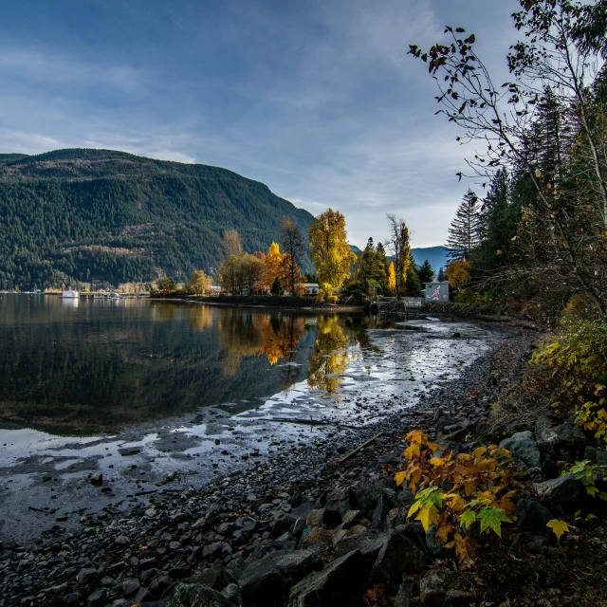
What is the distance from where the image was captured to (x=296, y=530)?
5.58 metres

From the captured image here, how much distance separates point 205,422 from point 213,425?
17.1 inches

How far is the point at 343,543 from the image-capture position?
14.4 feet

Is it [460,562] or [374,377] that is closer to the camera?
[460,562]

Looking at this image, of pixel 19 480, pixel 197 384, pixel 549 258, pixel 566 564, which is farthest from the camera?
pixel 197 384

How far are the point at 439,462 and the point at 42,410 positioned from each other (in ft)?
44.8

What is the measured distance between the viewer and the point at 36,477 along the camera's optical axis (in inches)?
328

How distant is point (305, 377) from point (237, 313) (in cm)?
4846

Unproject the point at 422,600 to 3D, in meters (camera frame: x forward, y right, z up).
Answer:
(3.20, 0.94, -2.34)

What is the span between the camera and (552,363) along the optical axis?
7.26m

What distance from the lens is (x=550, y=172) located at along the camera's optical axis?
19.3ft

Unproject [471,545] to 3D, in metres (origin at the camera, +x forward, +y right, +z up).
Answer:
(3.37, 1.40, -2.01)

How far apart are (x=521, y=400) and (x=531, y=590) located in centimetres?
572

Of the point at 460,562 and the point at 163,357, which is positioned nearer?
the point at 460,562

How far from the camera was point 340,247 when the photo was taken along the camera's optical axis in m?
67.6

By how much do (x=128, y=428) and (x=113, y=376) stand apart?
25.2 ft

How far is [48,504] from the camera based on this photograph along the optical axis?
7172 mm

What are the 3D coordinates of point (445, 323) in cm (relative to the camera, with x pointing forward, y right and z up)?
(4622, 1613, -232)

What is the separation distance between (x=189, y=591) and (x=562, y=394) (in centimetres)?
654

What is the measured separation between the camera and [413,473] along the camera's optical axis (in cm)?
405

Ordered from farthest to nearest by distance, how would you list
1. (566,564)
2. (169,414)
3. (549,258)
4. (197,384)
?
1. (197,384)
2. (169,414)
3. (549,258)
4. (566,564)

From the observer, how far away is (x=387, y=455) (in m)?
8.43

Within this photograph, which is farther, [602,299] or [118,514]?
[118,514]
